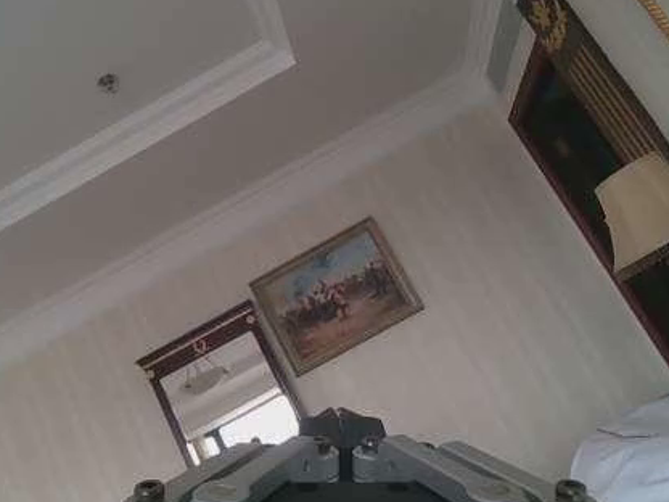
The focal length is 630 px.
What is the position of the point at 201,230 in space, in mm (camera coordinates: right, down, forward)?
(-781, -117, 3689)

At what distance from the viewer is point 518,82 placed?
3297mm

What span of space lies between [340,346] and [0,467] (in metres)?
2.09

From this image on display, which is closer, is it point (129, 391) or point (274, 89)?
point (274, 89)

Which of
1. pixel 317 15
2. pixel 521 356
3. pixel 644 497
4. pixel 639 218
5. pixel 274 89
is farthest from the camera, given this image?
pixel 521 356

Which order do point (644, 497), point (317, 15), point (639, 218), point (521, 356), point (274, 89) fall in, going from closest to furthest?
point (644, 497) → point (639, 218) → point (317, 15) → point (274, 89) → point (521, 356)

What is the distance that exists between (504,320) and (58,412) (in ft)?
8.42

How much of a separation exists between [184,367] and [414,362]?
1.27m

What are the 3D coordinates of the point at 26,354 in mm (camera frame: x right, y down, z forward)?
(-1832, 617, 3633)

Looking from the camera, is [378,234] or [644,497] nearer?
[644,497]

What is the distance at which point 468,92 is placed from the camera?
368.9cm

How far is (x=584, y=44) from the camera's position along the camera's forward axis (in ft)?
8.13

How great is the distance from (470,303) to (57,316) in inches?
94.33

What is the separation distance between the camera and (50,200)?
2774 millimetres

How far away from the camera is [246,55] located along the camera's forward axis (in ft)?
9.09

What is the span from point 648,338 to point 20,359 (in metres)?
3.51

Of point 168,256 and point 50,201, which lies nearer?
point 50,201

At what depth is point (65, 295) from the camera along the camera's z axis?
3.64 metres

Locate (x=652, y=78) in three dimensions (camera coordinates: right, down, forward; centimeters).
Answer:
(108.9, -59.3, 223.2)

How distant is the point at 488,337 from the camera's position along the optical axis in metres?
3.38

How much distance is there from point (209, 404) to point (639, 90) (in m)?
2.52

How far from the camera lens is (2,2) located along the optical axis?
194.5cm

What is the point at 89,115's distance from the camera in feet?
8.54
